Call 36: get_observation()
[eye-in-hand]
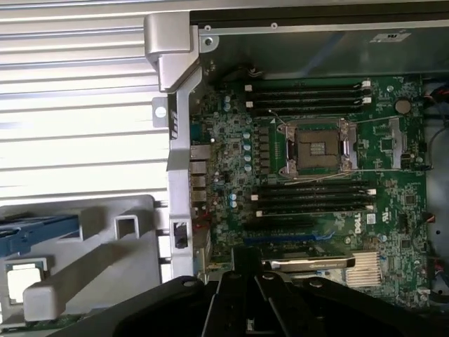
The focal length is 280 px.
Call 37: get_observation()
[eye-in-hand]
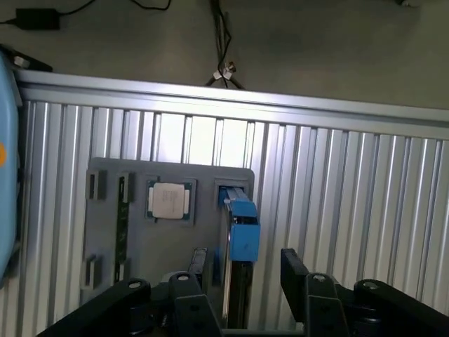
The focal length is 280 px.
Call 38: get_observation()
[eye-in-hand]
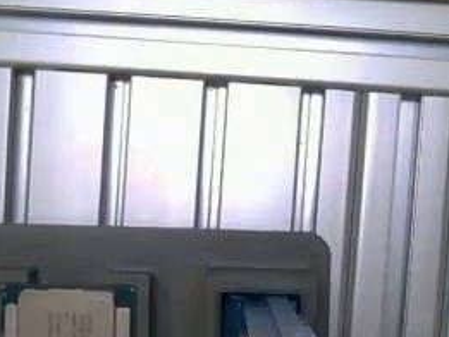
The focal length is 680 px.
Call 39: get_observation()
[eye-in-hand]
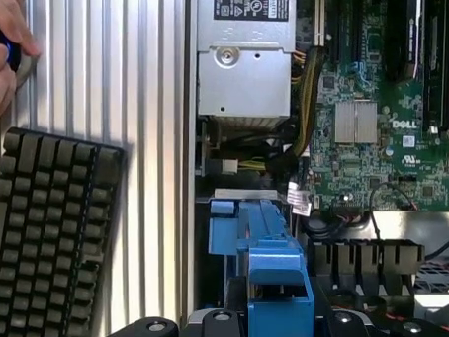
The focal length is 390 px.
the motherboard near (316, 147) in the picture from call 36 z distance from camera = 14.1 inches
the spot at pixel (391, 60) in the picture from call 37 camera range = 45.0 inches
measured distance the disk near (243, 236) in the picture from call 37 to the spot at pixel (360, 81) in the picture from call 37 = 46.5 inches
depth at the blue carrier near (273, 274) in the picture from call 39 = 4.8 inches
